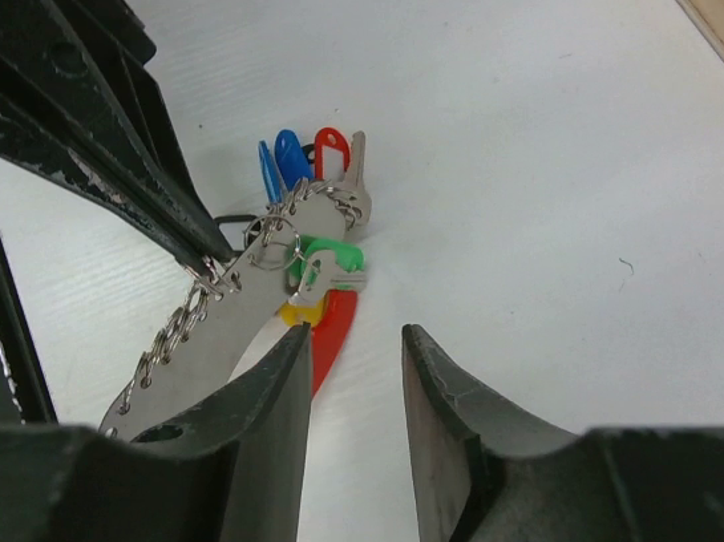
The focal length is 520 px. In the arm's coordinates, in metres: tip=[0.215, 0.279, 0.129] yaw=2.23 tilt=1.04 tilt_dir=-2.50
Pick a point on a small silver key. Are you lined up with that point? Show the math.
Small silver key: at (324, 274)
Spot straight below the gripper: (352, 343)
Offset right in the image ≈ -0.013 m
Offset up in the image ≈ 0.029 m
Image right, in the arm's axes = (cos(yaw), sin(yaw)) = (cos(2.23), sin(2.23)) = (-0.612, 0.790)
Image up, in the arm's axes = (-sin(yaw), cos(yaw)) = (-0.790, -0.612)
Move = offset right × image right + offset up × image up = -0.013 × (-0.612, 0.790) + 0.029 × (-0.790, -0.612) = (-0.015, -0.028) m
Target = tip + move = (0.215, 0.279) + (-0.015, -0.028) = (0.200, 0.251) m
Length of the move = √((-0.015)² + (-0.028)²) = 0.032 m
Lined up (within 0.02 m)? 0.032 ≥ 0.02, so no
